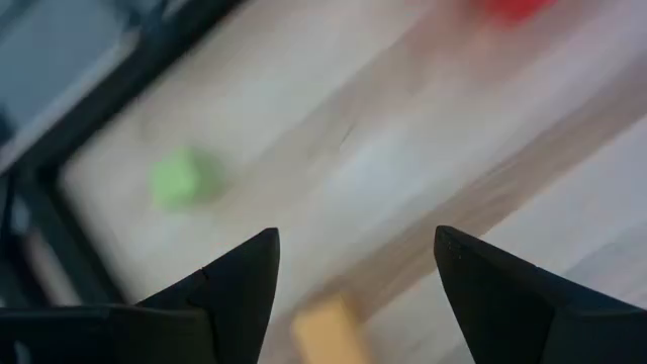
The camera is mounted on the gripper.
Would a sideways shift to the camera's right take the gripper away from or toward the green block at <181, 179>? Answer in JSON.
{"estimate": "away from"}
Someone behind the camera is looking at the green block at <181, 179>. Which way should they turn their head to see the orange block at <329, 329>, right or left? Answer in JSON.
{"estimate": "right"}
